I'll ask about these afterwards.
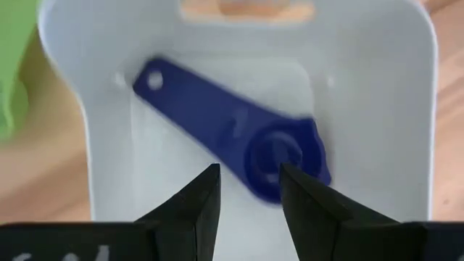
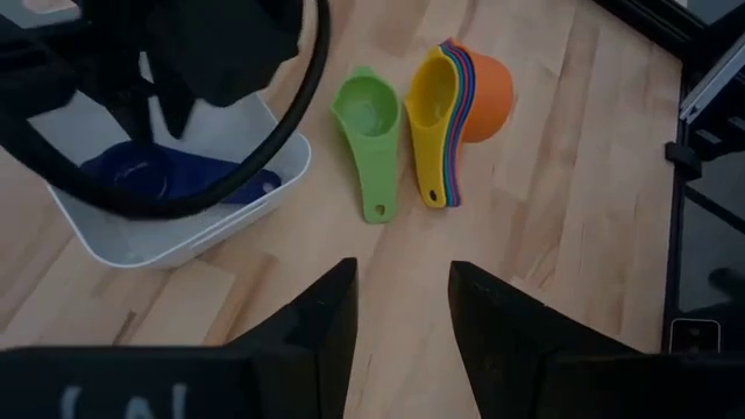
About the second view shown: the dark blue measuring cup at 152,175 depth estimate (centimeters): 27
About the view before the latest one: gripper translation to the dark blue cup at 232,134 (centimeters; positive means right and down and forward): (-1, -1, 3)
